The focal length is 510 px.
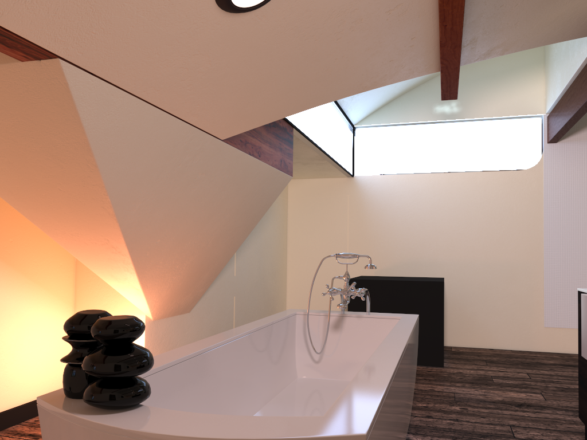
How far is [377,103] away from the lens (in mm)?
5737

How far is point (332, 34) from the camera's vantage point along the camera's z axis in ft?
6.73

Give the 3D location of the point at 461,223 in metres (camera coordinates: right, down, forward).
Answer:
(1.85, -0.18, 5.59)

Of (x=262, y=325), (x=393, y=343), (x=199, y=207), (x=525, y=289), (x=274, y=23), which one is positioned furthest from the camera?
(x=525, y=289)

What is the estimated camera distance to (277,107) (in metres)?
2.44

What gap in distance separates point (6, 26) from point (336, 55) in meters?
1.36

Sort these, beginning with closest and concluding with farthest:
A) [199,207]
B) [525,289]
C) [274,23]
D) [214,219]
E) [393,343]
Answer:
1. [274,23]
2. [393,343]
3. [199,207]
4. [214,219]
5. [525,289]

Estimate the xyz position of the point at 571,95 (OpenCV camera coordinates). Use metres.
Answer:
(2.38, -1.24, 4.35)

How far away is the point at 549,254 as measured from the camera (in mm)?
5322

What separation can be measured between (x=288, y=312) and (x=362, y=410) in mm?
1879

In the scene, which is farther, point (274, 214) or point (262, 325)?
point (274, 214)

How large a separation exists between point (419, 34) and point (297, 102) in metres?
0.65

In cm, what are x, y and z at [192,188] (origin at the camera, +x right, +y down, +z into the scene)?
(-51, -26, 255)

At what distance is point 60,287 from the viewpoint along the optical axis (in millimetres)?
3289

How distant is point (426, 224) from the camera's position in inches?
224

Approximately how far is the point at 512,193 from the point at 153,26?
15.8 ft

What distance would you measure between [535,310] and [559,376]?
3.92 ft

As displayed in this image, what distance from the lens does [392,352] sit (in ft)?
6.04

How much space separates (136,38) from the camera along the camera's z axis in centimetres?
153

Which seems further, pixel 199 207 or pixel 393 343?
pixel 199 207

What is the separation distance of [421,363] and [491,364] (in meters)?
0.69

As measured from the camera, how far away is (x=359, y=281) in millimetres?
4772
